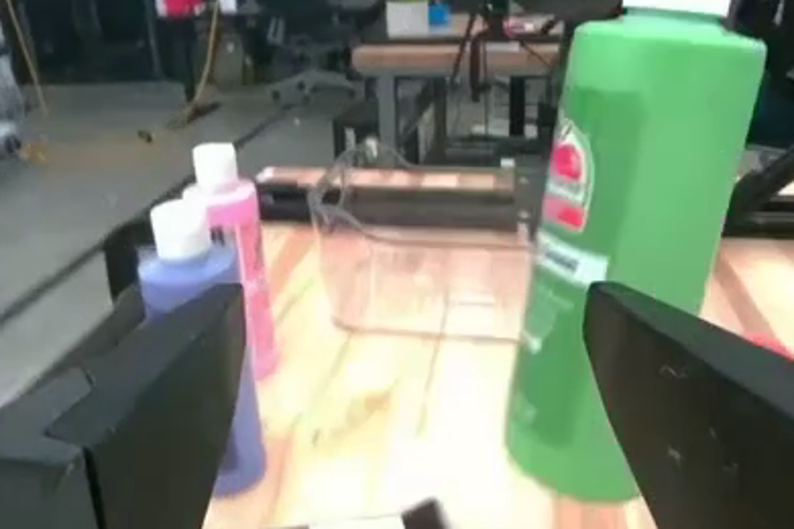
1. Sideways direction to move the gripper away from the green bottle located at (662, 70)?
left
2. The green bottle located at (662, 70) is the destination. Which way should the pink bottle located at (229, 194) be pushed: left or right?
right
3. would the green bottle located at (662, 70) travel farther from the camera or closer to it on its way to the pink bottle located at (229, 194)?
farther
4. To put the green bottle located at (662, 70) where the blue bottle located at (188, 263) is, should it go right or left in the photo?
left
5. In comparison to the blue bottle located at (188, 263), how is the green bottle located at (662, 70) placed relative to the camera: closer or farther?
closer
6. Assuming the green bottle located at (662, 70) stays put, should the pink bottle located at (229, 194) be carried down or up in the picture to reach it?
up
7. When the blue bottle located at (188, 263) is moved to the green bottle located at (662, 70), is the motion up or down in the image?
up
